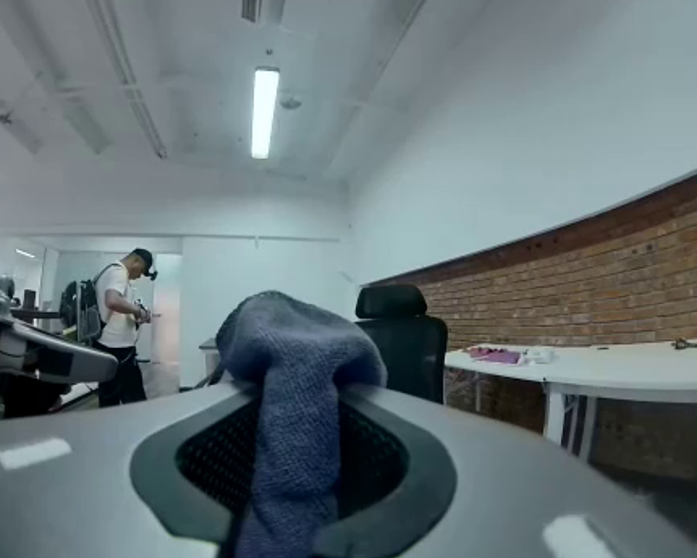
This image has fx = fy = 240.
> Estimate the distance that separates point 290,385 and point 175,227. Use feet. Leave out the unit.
11.8
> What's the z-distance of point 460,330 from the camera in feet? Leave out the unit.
6.7
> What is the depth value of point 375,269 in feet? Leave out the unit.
10.1
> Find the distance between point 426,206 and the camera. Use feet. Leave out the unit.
7.2
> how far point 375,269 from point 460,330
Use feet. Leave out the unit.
4.4
